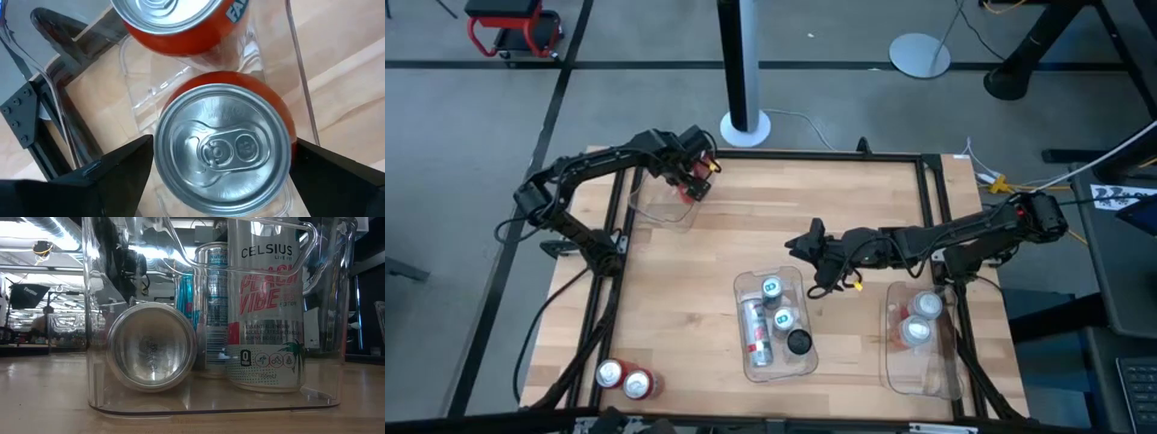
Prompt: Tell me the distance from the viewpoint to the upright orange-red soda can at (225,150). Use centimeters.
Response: 8.4

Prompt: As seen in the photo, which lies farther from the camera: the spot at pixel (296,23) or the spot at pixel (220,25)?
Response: spot at pixel (296,23)

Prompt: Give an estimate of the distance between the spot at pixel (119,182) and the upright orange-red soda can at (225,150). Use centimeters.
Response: 4.4

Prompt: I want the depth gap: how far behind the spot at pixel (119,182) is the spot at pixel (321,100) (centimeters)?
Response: 11.2

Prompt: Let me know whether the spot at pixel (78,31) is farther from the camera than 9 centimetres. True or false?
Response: true

